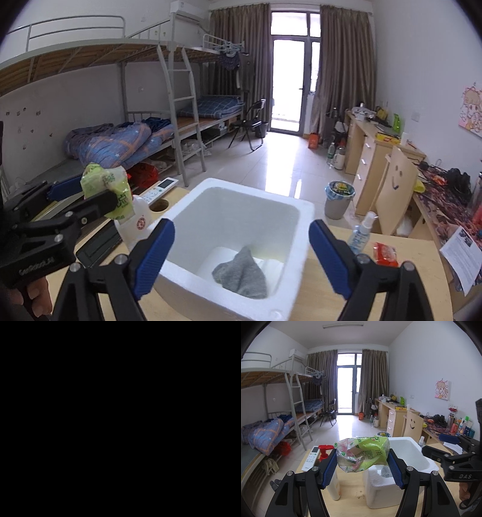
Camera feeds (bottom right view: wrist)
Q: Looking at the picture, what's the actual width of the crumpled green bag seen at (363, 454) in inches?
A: 1.5
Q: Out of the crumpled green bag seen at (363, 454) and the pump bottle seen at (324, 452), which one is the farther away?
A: pump bottle
